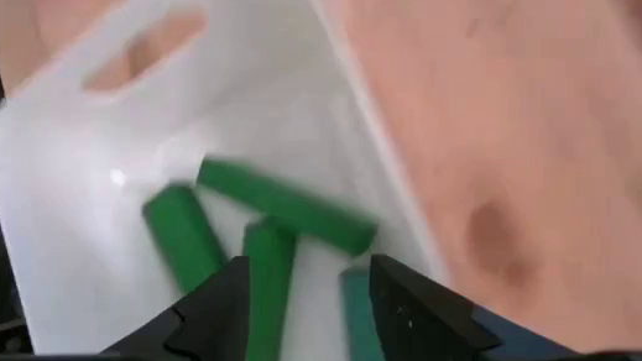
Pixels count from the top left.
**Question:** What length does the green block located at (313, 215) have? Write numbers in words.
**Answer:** Eight centimetres.

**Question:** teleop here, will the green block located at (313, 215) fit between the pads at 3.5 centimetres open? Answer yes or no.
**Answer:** Yes.

